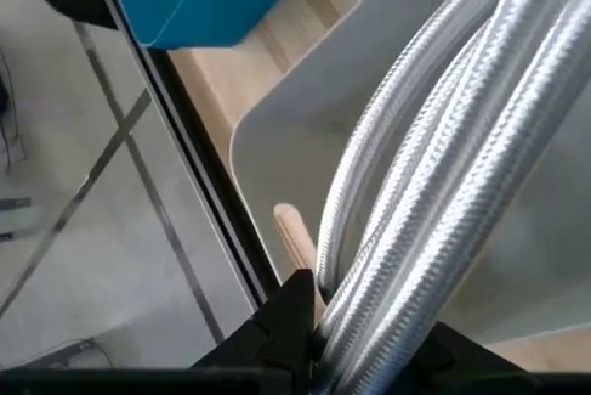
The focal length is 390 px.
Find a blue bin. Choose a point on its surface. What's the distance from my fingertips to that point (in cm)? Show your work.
Where the fingertips would meet: pixel (341, 291), depth ≈ 11.0 cm
Blue bin: pixel (171, 23), depth ≈ 22.8 cm
Ahead = object depth − fingertip depth = 22.8 − 11.0 = 11.8 cm
Right of the fingertips ≈ -8.8 cm
Down from the fingertips ≈ -13.5 cm
Straight-line distance = √(ahead² + right² + down²) = √(11.8² + (-8.8)² + (-13.5)²) = 20.0 cm
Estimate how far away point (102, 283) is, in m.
2.459
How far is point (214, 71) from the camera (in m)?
0.310
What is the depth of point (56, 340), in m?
3.015
